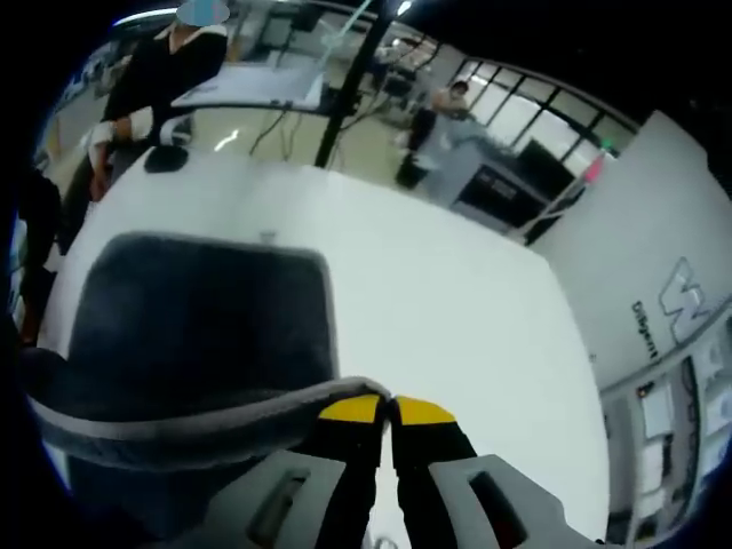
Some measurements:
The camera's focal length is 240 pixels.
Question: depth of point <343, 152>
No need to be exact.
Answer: 205 centimetres

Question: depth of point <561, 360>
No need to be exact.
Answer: 43 centimetres

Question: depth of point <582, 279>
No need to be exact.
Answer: 172 centimetres

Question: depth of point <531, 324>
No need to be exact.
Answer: 44 centimetres

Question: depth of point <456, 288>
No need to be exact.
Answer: 39 centimetres

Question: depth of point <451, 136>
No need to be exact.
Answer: 181 centimetres

